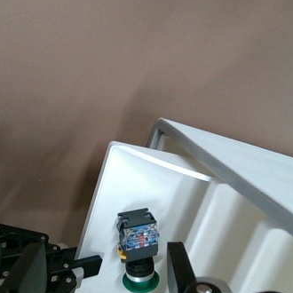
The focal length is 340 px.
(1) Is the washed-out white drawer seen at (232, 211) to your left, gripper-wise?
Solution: No.
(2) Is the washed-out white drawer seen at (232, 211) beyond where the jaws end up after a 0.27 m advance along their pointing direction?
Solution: No.
